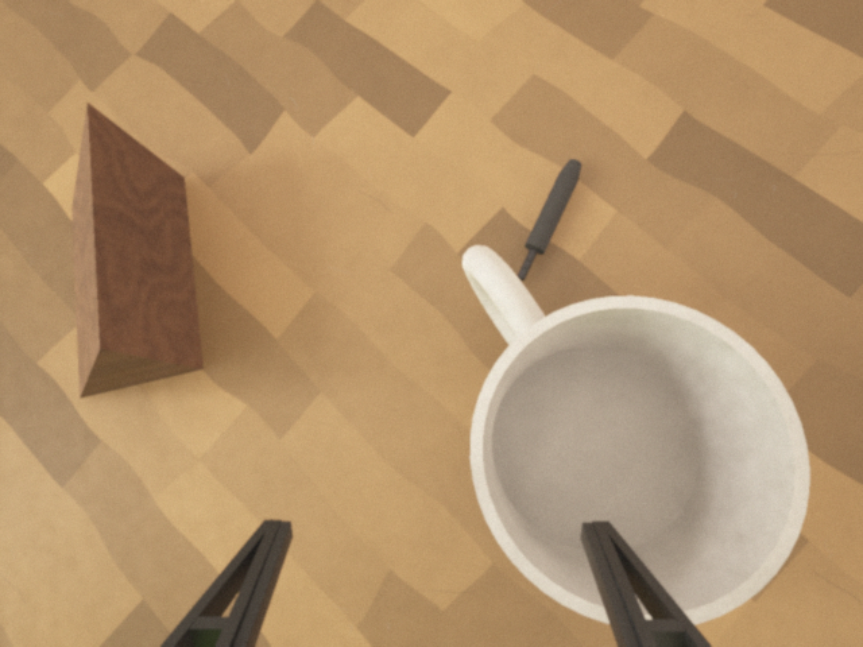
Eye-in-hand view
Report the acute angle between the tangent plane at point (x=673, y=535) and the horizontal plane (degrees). approx. 90°
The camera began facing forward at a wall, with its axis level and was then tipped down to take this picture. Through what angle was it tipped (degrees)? approx. 75°
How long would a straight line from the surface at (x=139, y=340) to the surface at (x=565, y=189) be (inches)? approx. 7 inches
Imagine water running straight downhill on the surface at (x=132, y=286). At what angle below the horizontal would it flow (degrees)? approx. 90°
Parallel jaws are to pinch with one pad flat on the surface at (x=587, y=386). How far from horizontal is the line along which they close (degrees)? approx. 90°
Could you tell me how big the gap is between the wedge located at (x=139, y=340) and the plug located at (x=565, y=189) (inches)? approx. 6 inches
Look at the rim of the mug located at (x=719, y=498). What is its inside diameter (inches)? approx. 3 inches
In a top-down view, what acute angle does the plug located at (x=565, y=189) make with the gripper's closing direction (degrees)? approx. 64°
